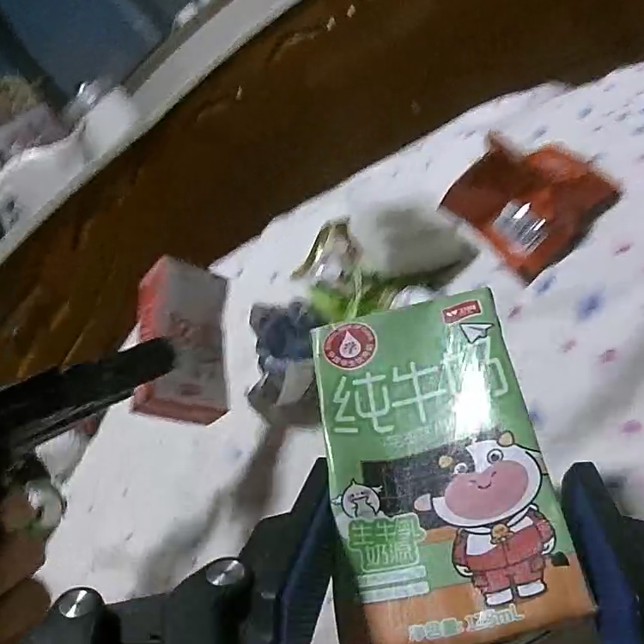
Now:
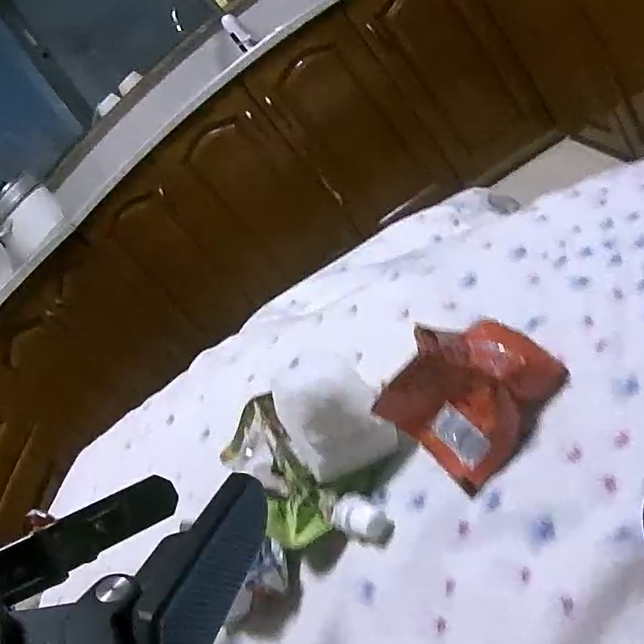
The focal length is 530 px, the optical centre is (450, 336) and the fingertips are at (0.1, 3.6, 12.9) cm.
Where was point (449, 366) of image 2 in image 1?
[513, 170]
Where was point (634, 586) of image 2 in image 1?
out of view
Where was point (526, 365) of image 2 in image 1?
[585, 177]
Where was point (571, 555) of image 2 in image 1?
[615, 321]
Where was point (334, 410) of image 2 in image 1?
[405, 214]
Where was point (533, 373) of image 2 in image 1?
[591, 188]
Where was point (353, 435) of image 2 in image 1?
[420, 233]
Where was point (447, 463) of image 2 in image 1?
[506, 252]
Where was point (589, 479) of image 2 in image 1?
[635, 265]
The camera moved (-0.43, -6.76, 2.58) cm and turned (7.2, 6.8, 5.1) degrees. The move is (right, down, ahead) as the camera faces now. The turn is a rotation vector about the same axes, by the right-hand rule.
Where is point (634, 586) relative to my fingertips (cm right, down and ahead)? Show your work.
In image 1: out of view, so can't triangulate
Depth by eye: about 16.2 cm
Right of the camera: about 6.4 cm
Down from the camera: about 8.7 cm
Offset = (right, down, depth) - fingertips = (6.4, 8.7, 16.2) - (0.1, 3.6, 12.9) = (6.3, 5.1, 3.3) cm
Between the fingers? no
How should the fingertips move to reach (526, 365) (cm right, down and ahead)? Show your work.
In image 1: (585, 177)
Lens distortion: too large to triangulate
Depth by eye: about 25.1 cm
Right of the camera = (x - centre x) * depth / focal length = (526 - 450) * 25.1 / 530 = 3.6 cm
Down from the camera = (y - centre y) * depth / focal length = (365 - 336) * 25.1 / 530 = 1.4 cm
Offset = (right, down, depth) - fingertips = (3.6, 1.4, 25.1) - (0.1, 3.6, 12.9) = (3.5, -2.2, 12.2) cm
Between the fingers? no
